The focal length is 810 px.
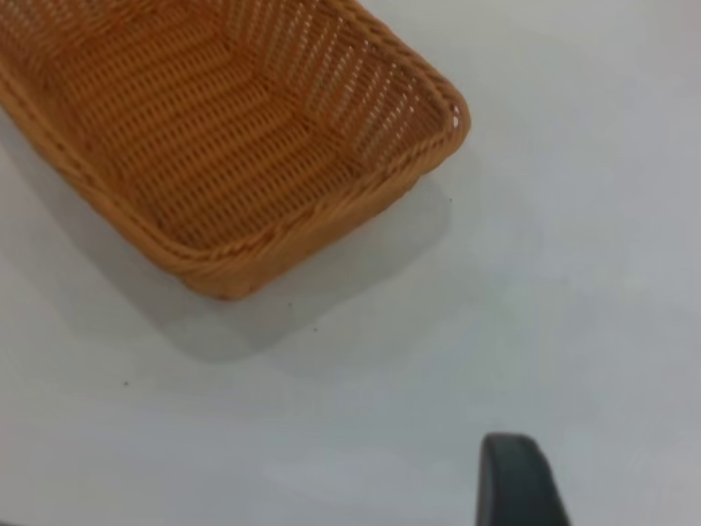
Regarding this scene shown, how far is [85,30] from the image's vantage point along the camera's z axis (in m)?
0.565

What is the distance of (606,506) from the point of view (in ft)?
1.428

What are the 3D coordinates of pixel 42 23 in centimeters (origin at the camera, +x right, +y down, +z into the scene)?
(-20.4, -15.8, 54.5)

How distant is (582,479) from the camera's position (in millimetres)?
442

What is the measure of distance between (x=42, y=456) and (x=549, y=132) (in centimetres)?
38.7

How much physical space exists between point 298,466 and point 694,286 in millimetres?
272

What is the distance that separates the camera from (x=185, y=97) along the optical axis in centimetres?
55.3

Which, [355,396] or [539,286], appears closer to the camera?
[355,396]

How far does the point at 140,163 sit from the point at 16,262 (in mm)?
97

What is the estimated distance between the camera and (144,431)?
43.4 cm

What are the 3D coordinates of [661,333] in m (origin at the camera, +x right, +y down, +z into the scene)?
(0.186, 0.042, 0.496)

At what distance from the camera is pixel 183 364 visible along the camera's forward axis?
457 millimetres

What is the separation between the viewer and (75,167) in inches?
16.46

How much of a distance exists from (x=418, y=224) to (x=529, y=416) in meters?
0.141

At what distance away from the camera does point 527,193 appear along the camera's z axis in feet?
1.790

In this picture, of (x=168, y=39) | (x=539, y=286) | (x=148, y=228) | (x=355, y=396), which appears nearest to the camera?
(x=148, y=228)

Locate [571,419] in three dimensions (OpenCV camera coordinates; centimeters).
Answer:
(12.4, 8.8, 46.1)

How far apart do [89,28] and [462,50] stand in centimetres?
26.6

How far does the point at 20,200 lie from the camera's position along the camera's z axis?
0.506m

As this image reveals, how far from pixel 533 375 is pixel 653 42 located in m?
0.308

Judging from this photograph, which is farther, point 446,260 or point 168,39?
point 168,39

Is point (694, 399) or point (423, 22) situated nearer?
point (694, 399)

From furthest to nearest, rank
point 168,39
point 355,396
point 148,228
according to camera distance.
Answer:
point 168,39 > point 355,396 > point 148,228
